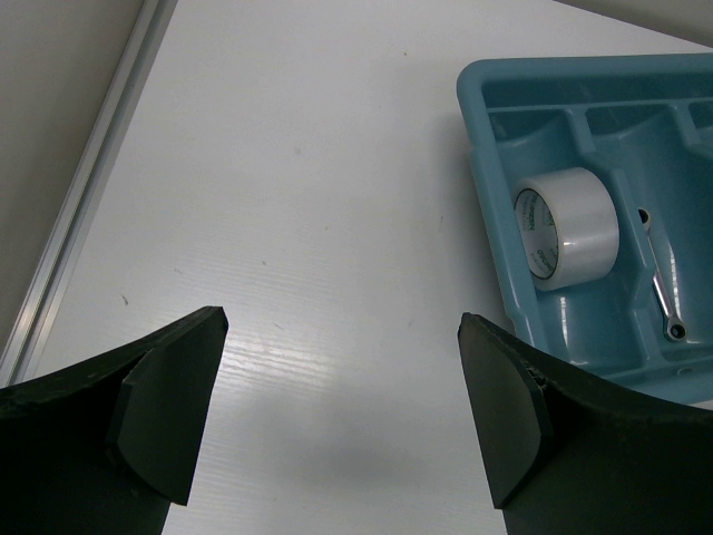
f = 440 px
Find the depth of the spot at pixel (254, 177). Give it in meters.
0.403 metres
dist the spot at pixel (203, 486) to the spot at pixel (355, 313)? Give it in meters.
0.181 metres
Less than 0.1 metres between the lens and the spot at pixel (544, 398)?
yes
Find the depth of the spot at pixel (48, 247). Give it in meters.
0.373 metres
What distance is there between the spot at pixel (254, 177) and the spot at pixel (326, 158)? Give it in meters.
0.071 metres
When you look at this photo, can you tell me which of the two, the spot at pixel (203, 486) or the spot at pixel (326, 158), is positioned farther away from the camera that took it?
the spot at pixel (326, 158)
The spot at pixel (355, 313) is how far from the camera? Give it in meters.
0.385 metres
Give me the depth of the spot at pixel (586, 113). Give it in meters.
0.428 metres
